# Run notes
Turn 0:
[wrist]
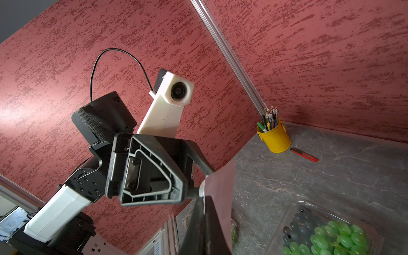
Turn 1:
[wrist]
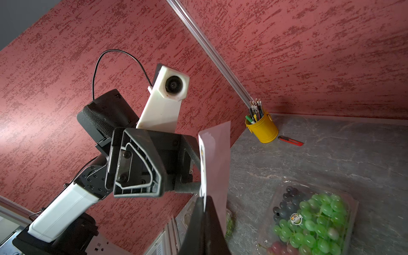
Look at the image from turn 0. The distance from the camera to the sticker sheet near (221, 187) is 112 millimetres.
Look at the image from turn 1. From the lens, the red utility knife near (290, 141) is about 556 millimetres away.
